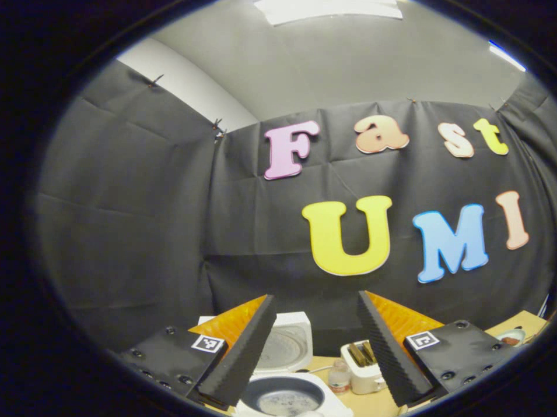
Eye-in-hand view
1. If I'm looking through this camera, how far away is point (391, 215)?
I'd estimate 0.634 metres.
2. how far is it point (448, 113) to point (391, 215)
I get 0.815 metres.
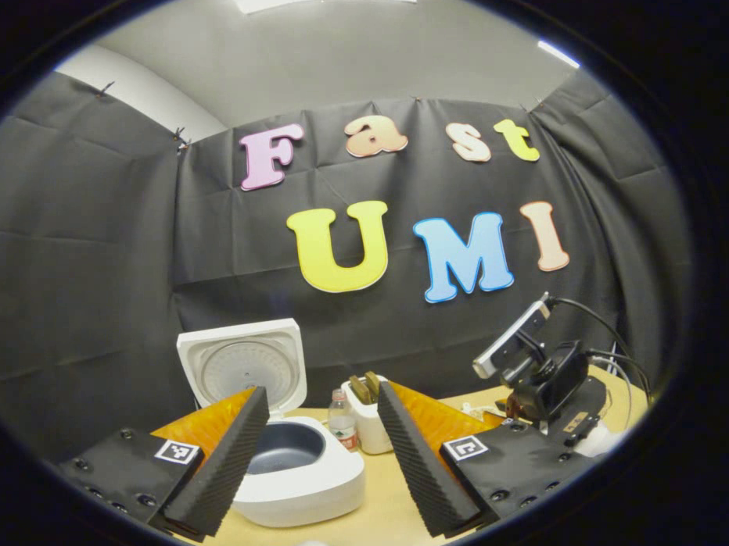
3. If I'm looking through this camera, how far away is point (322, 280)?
I'd estimate 0.843 metres.
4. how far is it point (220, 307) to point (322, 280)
I get 0.412 metres.
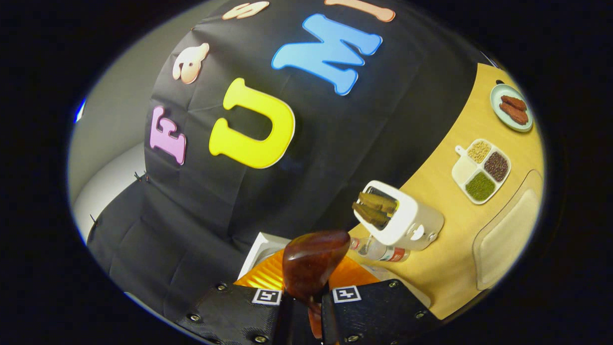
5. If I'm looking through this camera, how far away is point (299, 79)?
I'd estimate 0.452 metres.
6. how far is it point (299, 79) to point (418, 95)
I get 0.433 metres.
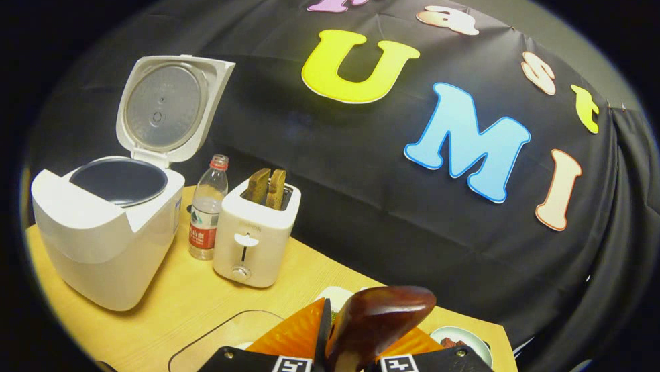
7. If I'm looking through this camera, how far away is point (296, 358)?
I'd estimate 0.057 metres.
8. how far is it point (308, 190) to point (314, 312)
I get 0.546 metres.
